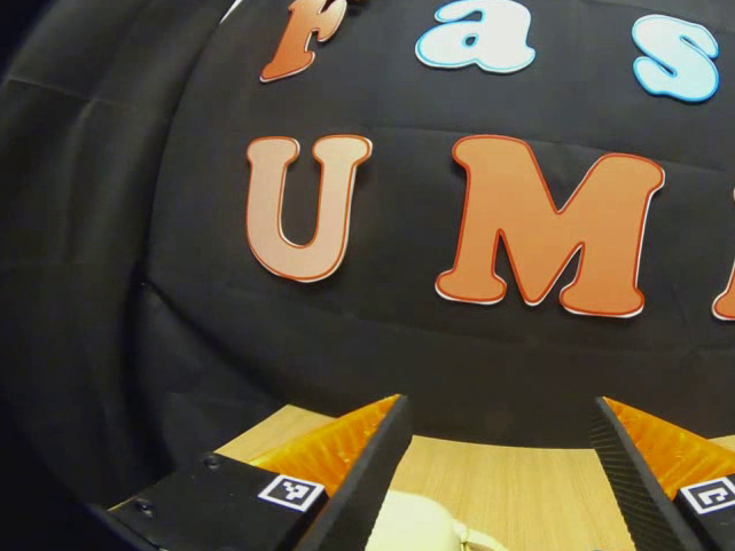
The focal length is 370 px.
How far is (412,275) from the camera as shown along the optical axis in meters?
0.72

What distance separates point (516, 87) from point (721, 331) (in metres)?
0.70

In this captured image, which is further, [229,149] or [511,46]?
[229,149]

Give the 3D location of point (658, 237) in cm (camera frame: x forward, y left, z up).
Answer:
(49.7, -51.0, 7.0)

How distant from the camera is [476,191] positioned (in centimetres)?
62.6

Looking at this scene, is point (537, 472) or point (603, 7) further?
point (537, 472)

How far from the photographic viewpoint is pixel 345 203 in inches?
28.96

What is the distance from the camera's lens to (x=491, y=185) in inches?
24.13

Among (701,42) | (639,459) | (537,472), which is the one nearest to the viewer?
(639,459)

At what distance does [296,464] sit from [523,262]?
599mm

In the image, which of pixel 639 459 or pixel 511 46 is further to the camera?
pixel 511 46

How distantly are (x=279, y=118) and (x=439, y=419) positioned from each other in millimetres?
853

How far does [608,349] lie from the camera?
0.58 metres

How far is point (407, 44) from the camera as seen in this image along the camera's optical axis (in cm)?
63.2

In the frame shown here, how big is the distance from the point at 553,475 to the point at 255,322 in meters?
0.81

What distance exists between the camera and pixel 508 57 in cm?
55.3

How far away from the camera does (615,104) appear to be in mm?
487

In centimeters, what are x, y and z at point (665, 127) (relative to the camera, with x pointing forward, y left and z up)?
(44.1, -51.0, 30.6)

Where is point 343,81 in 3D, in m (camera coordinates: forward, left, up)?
(0.698, 0.087, 0.460)

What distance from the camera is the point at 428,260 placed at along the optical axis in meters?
0.70

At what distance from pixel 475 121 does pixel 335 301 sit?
50.5cm

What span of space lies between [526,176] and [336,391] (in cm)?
68.9

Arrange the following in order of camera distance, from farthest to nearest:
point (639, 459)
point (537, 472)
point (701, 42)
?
point (537, 472), point (701, 42), point (639, 459)
